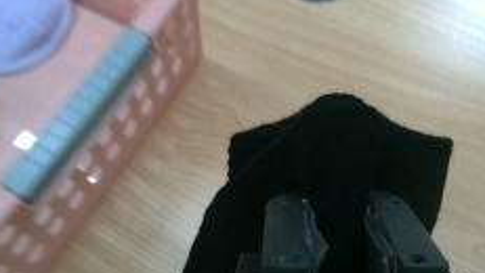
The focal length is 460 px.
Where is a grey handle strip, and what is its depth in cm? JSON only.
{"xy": [74, 116], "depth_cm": 16.8}
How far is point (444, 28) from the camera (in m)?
0.302
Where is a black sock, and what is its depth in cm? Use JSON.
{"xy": [343, 156], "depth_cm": 10.0}
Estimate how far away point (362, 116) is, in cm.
10.1
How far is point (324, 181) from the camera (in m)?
0.101
